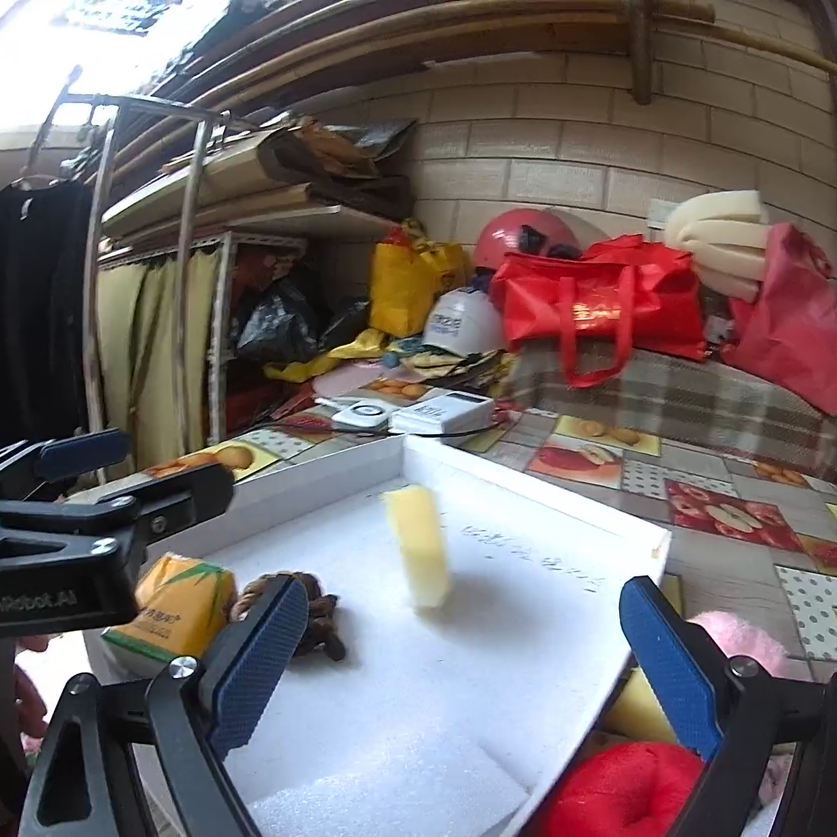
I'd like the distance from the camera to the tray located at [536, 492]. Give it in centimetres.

31.8cm

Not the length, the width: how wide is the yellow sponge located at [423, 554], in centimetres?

2.6cm

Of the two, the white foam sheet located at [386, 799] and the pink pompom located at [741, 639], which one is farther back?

the pink pompom

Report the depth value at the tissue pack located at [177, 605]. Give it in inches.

6.5in

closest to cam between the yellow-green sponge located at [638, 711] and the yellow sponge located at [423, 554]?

the yellow-green sponge

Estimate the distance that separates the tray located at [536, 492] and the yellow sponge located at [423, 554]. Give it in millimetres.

127mm

